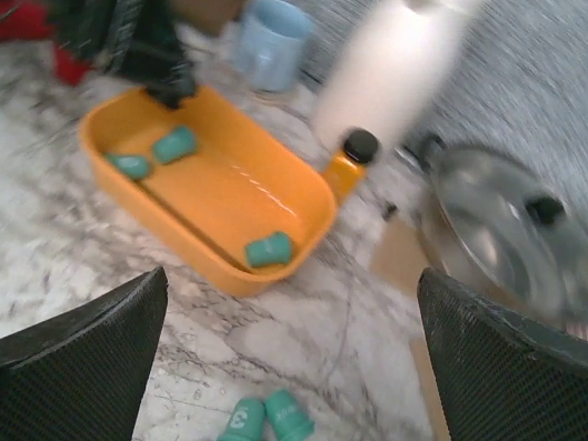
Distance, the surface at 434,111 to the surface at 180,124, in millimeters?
Best guess: 379 mm.
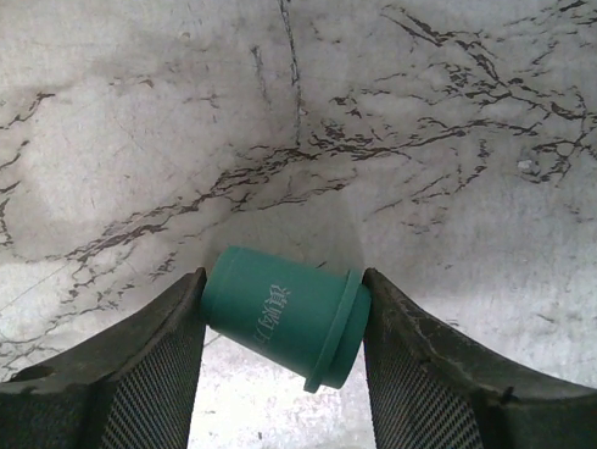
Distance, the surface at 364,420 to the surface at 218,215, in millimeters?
Best guess: 89 mm.
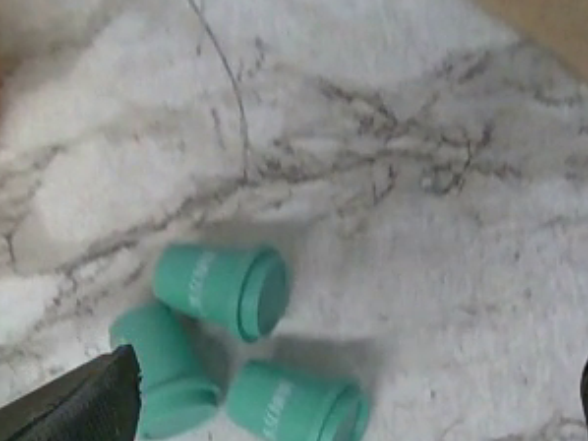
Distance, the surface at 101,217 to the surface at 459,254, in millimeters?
Best guess: 144 mm.
